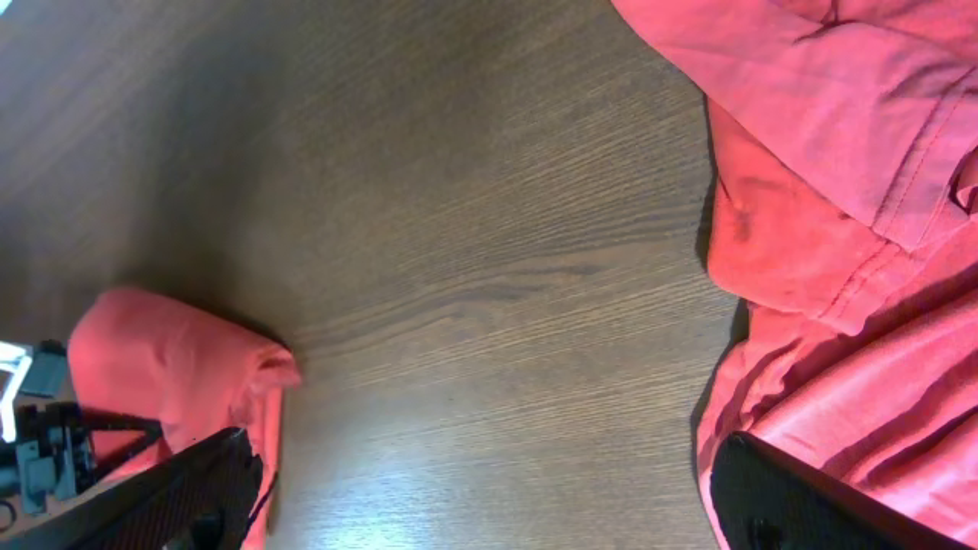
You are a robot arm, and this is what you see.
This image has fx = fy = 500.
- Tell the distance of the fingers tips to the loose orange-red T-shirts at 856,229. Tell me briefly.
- I estimate 0.234 metres.
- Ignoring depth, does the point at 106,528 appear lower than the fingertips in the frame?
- Yes.
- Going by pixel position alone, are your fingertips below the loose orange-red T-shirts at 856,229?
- Yes.
